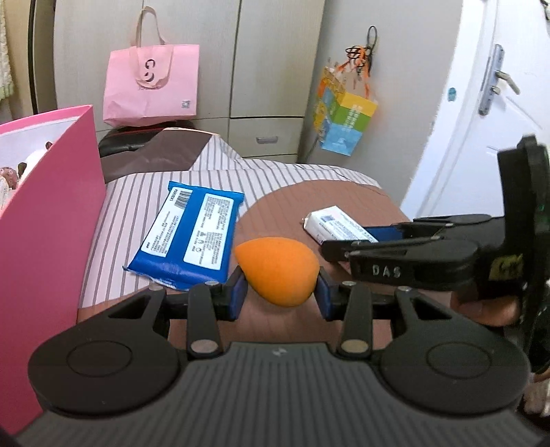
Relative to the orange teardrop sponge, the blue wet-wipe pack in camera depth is farther.
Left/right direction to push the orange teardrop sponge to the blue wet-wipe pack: left.
